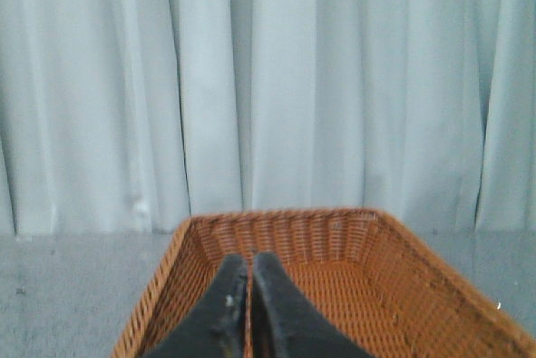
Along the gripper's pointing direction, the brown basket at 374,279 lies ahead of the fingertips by 0.30 meters.
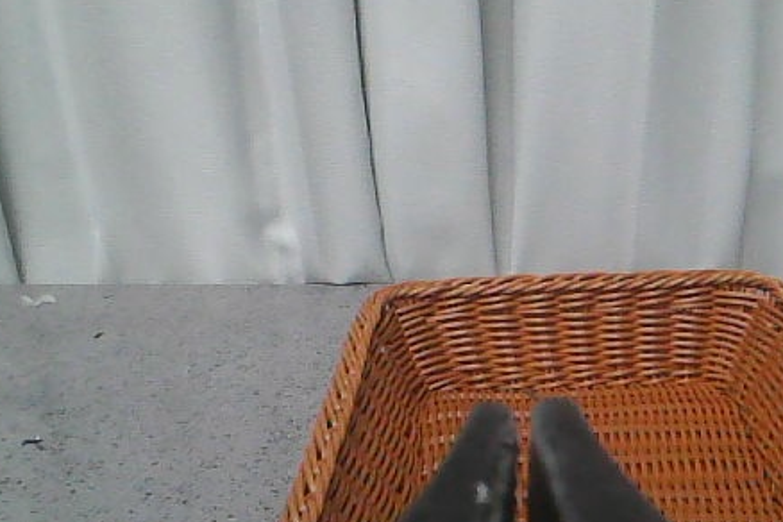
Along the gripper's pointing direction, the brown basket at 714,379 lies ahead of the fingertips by 0.35 meters.
